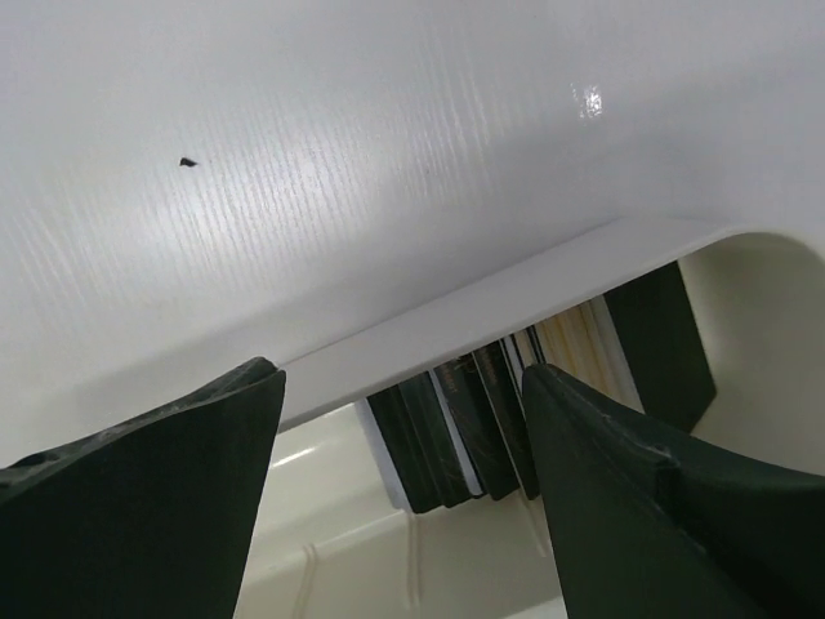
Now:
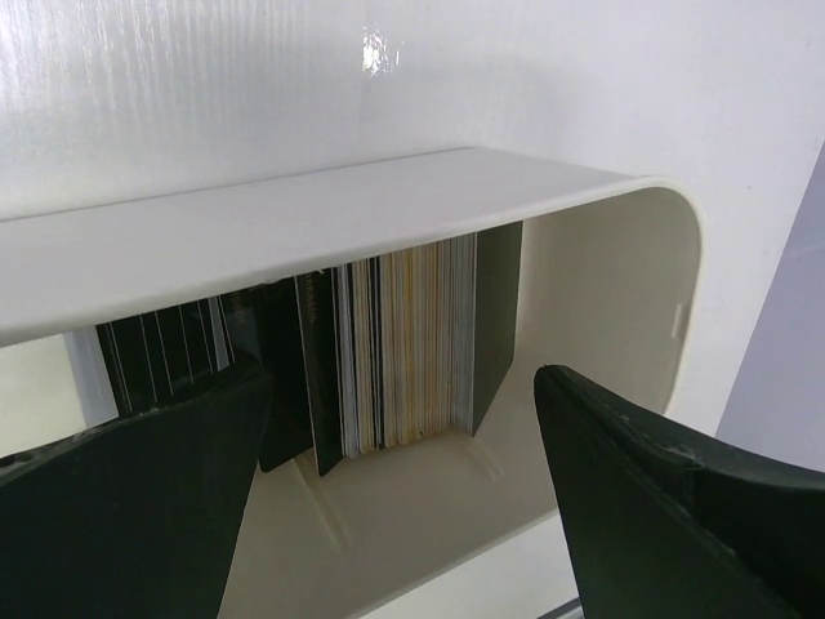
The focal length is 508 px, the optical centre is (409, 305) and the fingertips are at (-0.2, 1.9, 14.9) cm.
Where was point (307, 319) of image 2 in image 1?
[490, 382]
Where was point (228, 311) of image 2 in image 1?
[444, 384]
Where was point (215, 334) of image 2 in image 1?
[441, 402]
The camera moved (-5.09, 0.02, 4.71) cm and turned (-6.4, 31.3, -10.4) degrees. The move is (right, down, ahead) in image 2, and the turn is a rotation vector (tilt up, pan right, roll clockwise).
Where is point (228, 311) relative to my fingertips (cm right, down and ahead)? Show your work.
Match in image 1: (444, 384)
Lens distortion: small
Without the rotation = (444, 384) rotated by (6.4, -31.3, 10.4) degrees = (137, 310)
Disparity in x = 137 - 228 = -91 px
Pixels from centre = 137 - 409 = -272 px
Depth = (focal length · move right - pixels from centre · move ahead) / disparity = (508 · (-5.09) - (-272) · 4.71) / (-91) = (-2585.72 - (-1281.12)) / (-91) = -1304.6 / (-91) = 14.3 cm
Right of the camera = (x - centre x) · depth / focal length = (228 - 409) · 14.3 / 508 = -5.1 cm
Down from the camera = (y - centre y) · depth / focal length = (311 - 305) · 14.3 / 508 = 0.2 cm
Offset = (right, down, depth) - fingertips = (-5.1, 0.2, 14.3) - (-0.2, 1.9, 14.9) = (-4.9, -1.7, -0.6) cm
Between the fingers? maybe
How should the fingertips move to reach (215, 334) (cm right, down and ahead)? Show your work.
Match in image 1: (441, 402)
Lens distortion: small
Without the rotation = (441, 402) rotated by (6.4, -31.3, 10.4) degrees = (130, 329)
Disparity in x = 130 - 215 = -85 px
Pixels from centre = 130 - 409 = -279 px
Depth = (focal length · move right - pixels from centre · move ahead) / disparity = (508 · (-5.09) - (-279) · 4.71) / (-85) = (-2585.72 - (-1314.09)) / (-85) = -1271.63 / (-85) = 15.0 cm
Right of the camera = (x - centre x) · depth / focal length = (215 - 409) · 15.0 / 508 = -5.7 cm
Down from the camera = (y - centre y) · depth / focal length = (334 - 305) · 15.0 / 508 = 0.9 cm
Offset = (right, down, depth) - fingertips = (-5.7, 0.9, 15.0) - (-0.2, 1.9, 14.9) = (-5.5, -1.0, 0.1) cm
Between the fingers? no
